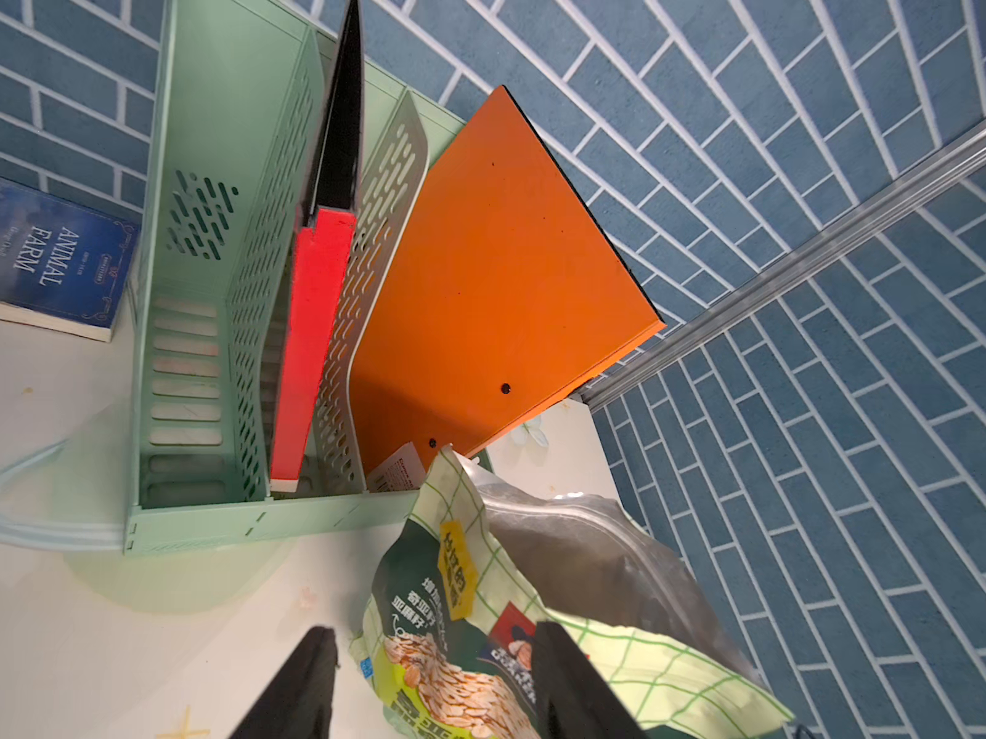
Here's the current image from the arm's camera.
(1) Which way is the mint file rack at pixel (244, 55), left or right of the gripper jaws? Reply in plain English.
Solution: With the gripper as reference, the mint file rack at pixel (244, 55) sits to the left.
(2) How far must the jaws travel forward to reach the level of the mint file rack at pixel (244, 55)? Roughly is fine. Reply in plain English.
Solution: The along-axis distance from the fingertips to the mint file rack at pixel (244, 55) works out to 0.32 m.
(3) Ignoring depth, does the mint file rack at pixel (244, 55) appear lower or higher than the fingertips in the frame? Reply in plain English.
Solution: The mint file rack at pixel (244, 55) is higher in the frame.
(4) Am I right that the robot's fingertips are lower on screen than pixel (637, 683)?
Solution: No.
